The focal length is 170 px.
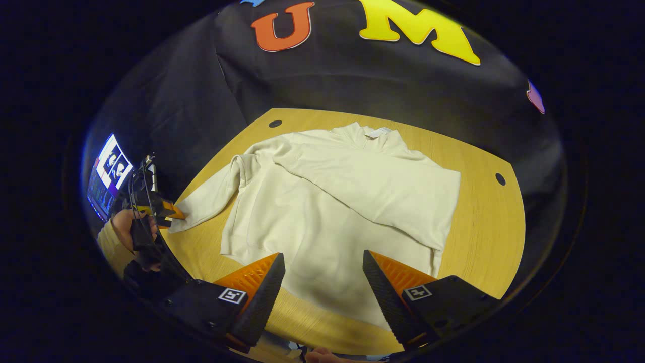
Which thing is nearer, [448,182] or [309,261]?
[309,261]

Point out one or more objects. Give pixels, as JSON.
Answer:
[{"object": "worktop", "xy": [484, 222]}]

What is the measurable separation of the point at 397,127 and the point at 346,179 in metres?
0.325

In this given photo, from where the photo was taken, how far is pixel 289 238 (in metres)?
0.276

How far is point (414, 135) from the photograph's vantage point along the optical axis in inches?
17.62

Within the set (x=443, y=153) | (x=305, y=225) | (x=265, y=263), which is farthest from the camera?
(x=443, y=153)

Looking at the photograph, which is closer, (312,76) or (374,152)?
(374,152)

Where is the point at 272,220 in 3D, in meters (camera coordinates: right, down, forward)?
(-0.101, 0.079, 0.302)

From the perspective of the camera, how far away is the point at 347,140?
43.7cm

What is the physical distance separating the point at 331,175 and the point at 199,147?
2.902 feet

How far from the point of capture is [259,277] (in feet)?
0.310

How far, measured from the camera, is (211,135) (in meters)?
0.736

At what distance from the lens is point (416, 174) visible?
33.2 centimetres

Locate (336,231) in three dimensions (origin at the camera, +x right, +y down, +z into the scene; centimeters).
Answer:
(2.3, 9.3, 27.9)

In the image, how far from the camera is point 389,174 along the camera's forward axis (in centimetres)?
34.4

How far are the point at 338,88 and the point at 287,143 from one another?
309 millimetres

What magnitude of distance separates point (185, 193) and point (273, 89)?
61.7 cm

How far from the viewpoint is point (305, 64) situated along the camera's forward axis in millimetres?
432
